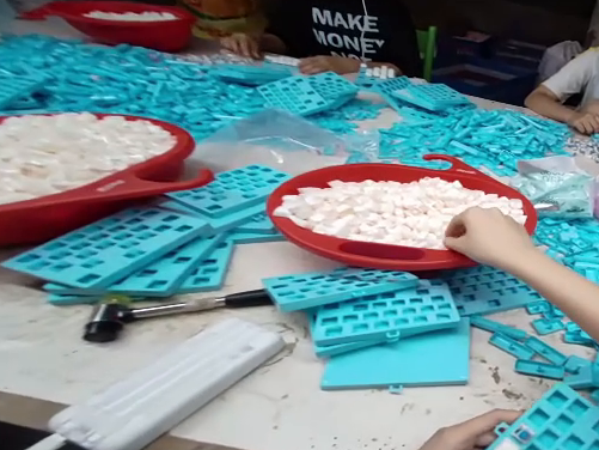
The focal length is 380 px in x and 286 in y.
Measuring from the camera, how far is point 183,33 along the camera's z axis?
1.491 meters

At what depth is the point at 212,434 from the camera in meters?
0.418

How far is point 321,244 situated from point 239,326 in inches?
5.25

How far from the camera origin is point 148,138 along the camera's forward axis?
2.469 feet

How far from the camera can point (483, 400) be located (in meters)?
0.353

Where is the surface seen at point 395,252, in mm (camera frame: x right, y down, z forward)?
(84, 38, 441)

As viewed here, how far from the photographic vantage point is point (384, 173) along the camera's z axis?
0.622 meters

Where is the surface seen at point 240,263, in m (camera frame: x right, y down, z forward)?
(-0.068, 0.066, 0.624)

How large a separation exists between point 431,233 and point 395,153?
16.81 inches

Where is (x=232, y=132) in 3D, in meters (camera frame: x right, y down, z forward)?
(-0.110, -0.236, 0.969)

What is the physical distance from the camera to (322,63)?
1.313m

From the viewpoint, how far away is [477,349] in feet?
1.326

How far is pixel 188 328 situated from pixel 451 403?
300mm

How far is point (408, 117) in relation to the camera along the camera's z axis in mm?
1008

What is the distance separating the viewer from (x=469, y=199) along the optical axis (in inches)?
21.04

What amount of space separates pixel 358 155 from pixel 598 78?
34.02 inches
